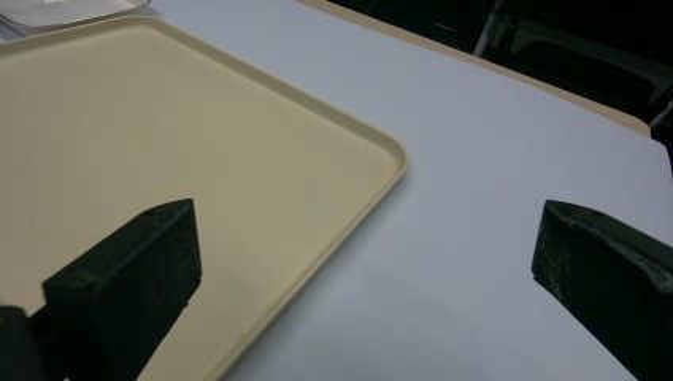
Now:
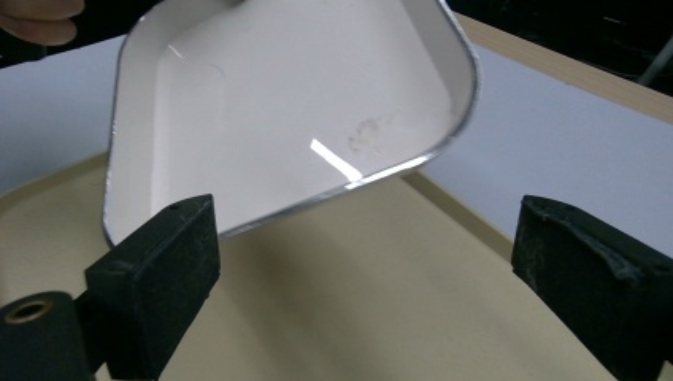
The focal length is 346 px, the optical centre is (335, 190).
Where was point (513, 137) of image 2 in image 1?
[322, 53]
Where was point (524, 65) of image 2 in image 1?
[338, 18]
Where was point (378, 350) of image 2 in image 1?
[213, 149]
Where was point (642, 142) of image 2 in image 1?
[403, 56]
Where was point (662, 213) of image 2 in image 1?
[405, 87]
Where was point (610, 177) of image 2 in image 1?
[380, 72]
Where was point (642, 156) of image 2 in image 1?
[401, 63]
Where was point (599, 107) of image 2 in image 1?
[382, 39]
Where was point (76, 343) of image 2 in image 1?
on the gripper
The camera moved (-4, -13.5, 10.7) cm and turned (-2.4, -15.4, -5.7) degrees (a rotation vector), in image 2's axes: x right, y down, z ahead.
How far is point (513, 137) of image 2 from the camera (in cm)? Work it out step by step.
In image 1: (322, 53)
Lens distortion: small
Corrected for the turn = (322, 53) rotated by (2.4, 15.4, 5.7) degrees = (432, 35)
Shift in y = 35 - 137 = -102 px
Pixels from centre = 35 - 190 = -155 px
Depth = (focal length × move down - pixels from centre × move ahead) / shift = (346 × (-13.5) - (-155) × 10.7) / (-102) = (-4671 - (-1658.5)) / (-102) = -3012.5 / (-102) = 29.5 cm
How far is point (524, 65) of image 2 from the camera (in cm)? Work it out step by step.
In image 1: (338, 18)
Lens distortion: small
Corrected for the turn = (338, 18) rotated by (2.4, 15.4, 5.7) degrees = (454, -3)
Shift in x = 454 - 524 = -70 px
Pixels from centre = 454 - 335 = 119 px
Depth = (focal length × move right - pixels from centre × move ahead) / shift = (346 × (-4) - 119 × 10.7) / (-70) = (-1384 - 1273.3) / (-70) = -2657.3 / (-70) = 38.0 cm
